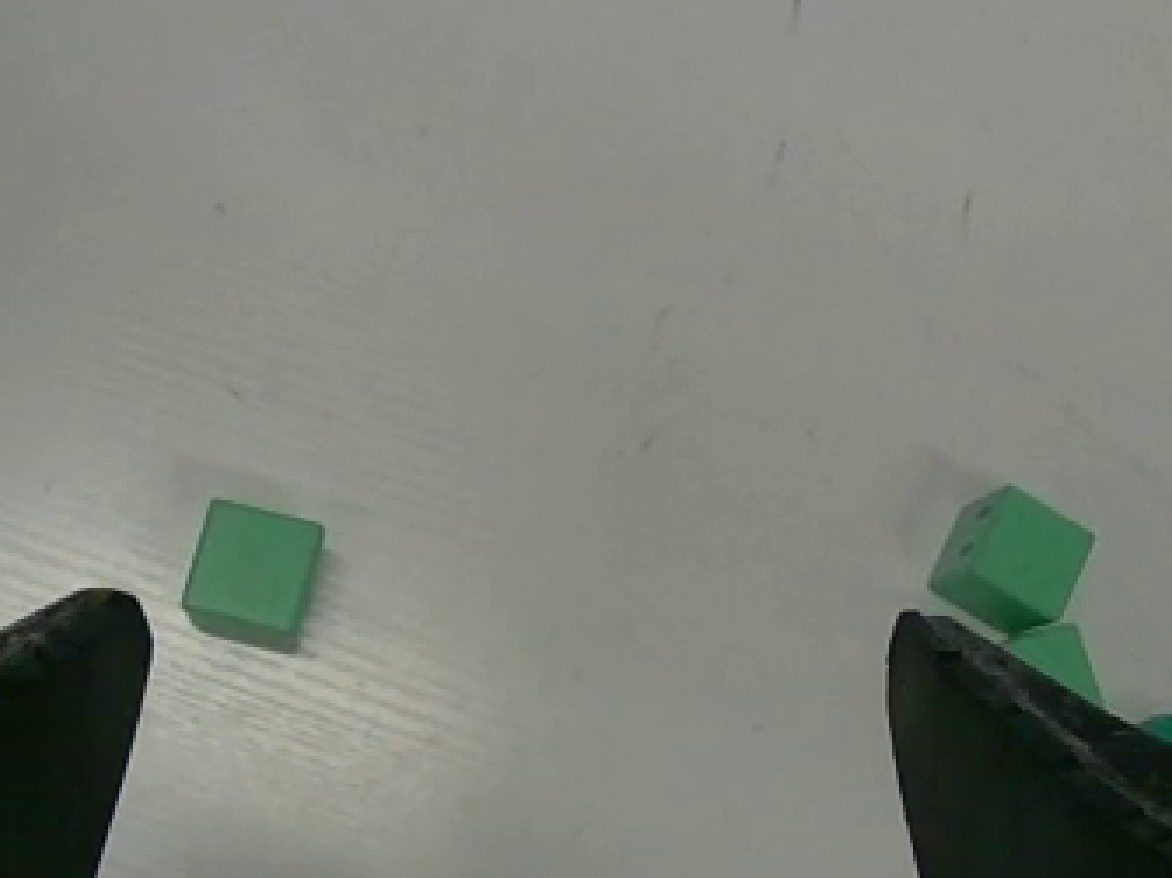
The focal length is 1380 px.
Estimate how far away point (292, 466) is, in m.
0.380
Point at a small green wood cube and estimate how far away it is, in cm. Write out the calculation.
Position in the image: (253, 564)
Opposite edges: (237, 637), (268, 512)
Apparent size = √((268 − 237)² + (637 − 512)²) = 129 px
Physical size ≈ 3.3 cm
Depth = focal length × physical size ÷ apparent size = 1380 × 3.3 ÷ 129 = 35.3 cm
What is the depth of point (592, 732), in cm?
37.8
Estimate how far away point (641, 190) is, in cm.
41.8
